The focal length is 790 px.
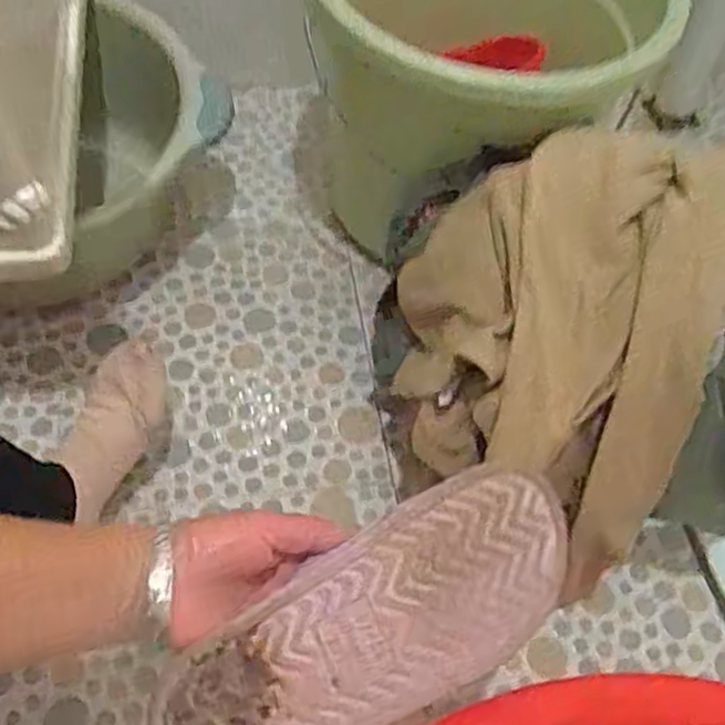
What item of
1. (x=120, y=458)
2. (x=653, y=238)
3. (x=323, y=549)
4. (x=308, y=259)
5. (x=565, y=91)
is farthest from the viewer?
(x=308, y=259)

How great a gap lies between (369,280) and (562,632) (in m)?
0.396

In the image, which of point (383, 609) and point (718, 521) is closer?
point (383, 609)

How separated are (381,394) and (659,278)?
307 mm

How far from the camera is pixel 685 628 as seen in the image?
0.676 metres

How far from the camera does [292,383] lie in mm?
762

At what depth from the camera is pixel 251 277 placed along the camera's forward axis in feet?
2.699

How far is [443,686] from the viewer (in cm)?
41.2

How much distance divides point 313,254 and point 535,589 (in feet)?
1.625

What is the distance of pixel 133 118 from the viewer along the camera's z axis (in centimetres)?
86.1

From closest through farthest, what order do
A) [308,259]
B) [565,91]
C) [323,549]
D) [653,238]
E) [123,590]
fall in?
[123,590] → [323,549] → [653,238] → [565,91] → [308,259]

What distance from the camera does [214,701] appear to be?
386 millimetres

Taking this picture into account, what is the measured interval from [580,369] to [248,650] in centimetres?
27.2

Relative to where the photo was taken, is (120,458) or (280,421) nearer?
(120,458)

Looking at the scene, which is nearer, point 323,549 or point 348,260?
point 323,549

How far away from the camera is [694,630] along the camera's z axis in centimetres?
67.5

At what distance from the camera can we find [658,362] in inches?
20.44

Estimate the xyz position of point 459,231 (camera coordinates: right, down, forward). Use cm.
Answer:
(7.3, -9.8, 59.2)

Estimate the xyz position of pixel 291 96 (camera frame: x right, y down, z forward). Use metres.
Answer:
(-0.086, -0.323, 0.951)

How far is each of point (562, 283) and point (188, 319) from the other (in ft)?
1.334

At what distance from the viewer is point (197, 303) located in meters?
0.802

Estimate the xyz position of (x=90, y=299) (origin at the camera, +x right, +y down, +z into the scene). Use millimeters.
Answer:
(-272, -63, 780)

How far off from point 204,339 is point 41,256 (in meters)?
0.239
